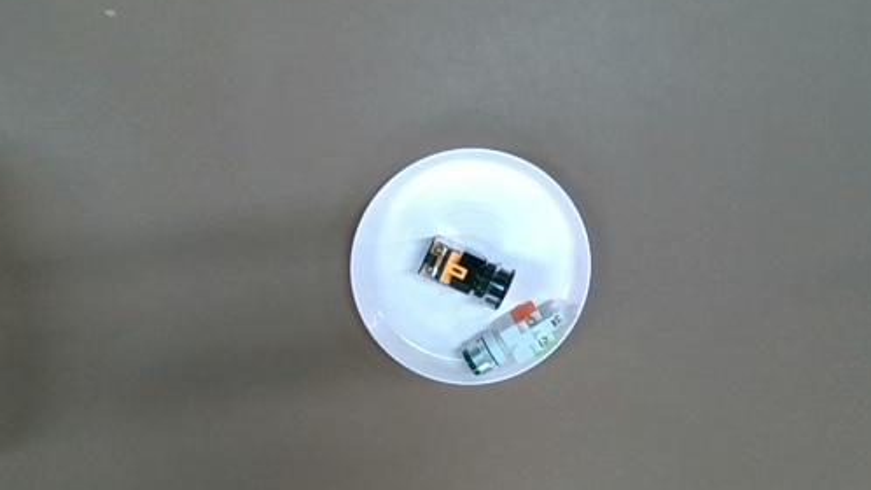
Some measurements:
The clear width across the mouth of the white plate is 18 cm.
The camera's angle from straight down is 9 deg.
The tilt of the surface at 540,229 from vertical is 85 deg.
